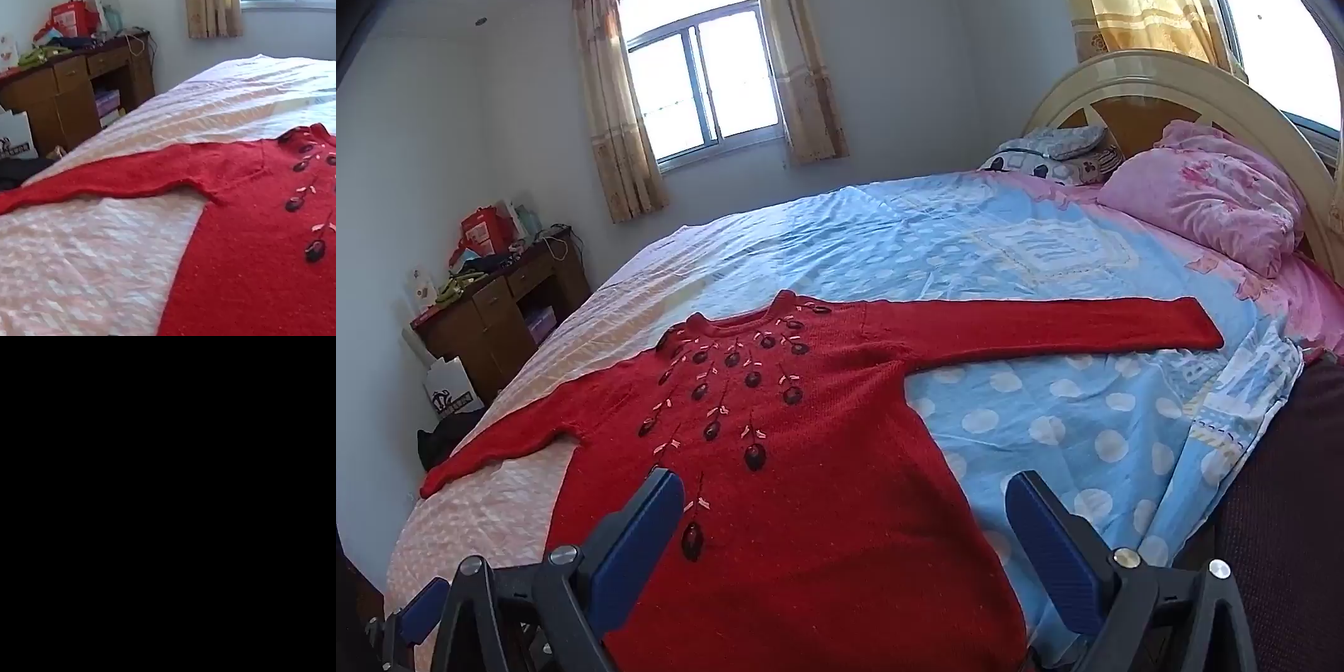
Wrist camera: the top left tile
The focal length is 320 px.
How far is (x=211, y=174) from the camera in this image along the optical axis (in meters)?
0.390

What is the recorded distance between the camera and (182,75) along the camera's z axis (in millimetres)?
2395

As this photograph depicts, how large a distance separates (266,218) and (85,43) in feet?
5.758

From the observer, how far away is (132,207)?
0.354m

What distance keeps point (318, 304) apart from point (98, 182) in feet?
0.996

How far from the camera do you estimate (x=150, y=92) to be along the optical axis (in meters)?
2.433

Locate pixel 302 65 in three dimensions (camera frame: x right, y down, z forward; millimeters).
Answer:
(488, -424, 1137)

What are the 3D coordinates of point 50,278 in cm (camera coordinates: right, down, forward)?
(-11.4, 9.3, 27.3)

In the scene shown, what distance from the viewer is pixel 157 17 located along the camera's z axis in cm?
227.5

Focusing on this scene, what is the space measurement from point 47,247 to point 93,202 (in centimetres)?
8.3

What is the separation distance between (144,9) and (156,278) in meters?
2.432

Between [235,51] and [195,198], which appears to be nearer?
[195,198]

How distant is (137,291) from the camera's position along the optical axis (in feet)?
0.803

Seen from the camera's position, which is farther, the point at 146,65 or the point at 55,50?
the point at 146,65

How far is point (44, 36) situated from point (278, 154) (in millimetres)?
2003

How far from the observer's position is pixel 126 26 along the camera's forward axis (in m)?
2.394

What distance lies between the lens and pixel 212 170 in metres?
0.398

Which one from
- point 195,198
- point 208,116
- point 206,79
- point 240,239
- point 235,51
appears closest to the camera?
point 240,239

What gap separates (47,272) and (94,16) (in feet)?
7.529

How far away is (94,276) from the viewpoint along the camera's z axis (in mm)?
268

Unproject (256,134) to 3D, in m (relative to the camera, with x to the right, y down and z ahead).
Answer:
(0.138, -0.056, 0.503)

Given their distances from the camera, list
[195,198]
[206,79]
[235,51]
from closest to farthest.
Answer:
[195,198], [206,79], [235,51]

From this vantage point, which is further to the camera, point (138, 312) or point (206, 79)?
point (206, 79)
